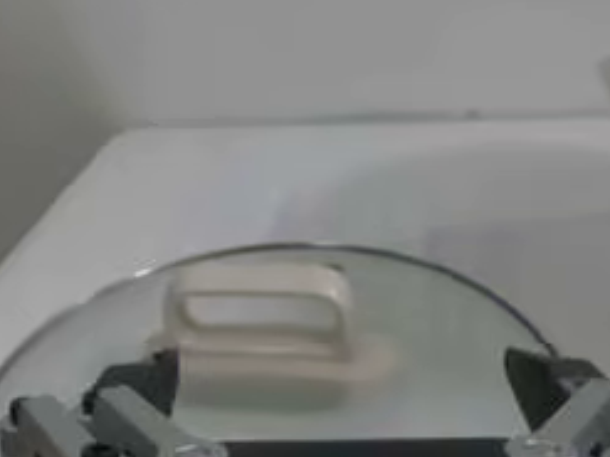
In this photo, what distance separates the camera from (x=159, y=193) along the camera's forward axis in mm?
606

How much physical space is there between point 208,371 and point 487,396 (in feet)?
0.429

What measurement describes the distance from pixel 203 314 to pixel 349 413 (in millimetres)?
81

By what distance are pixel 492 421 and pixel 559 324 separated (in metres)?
0.086

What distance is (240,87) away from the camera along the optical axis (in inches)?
27.99

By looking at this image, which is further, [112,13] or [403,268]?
[112,13]

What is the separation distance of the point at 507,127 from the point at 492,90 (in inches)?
1.54

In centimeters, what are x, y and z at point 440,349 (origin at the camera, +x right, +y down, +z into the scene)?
(6.9, 6.1, 41.8)

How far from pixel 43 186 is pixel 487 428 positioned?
54.0cm

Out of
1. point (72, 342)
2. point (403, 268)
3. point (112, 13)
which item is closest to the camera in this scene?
point (72, 342)

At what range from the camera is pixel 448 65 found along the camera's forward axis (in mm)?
682

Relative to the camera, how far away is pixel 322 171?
0.623m

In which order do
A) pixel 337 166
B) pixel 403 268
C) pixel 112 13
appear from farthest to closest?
pixel 112 13 → pixel 337 166 → pixel 403 268

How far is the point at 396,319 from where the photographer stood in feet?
1.458

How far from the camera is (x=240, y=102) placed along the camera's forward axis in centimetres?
71.7

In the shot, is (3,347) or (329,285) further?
(3,347)

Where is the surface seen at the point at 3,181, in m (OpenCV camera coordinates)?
(-0.289, -0.046, 0.775)

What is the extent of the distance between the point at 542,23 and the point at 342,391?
15.78 inches

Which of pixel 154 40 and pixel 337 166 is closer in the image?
pixel 337 166

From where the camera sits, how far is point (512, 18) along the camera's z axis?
0.658m

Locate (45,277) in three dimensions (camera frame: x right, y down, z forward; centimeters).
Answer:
(-16.2, 3.0, 50.9)

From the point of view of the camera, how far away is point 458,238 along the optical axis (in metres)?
0.519

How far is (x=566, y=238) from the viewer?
50.9 cm
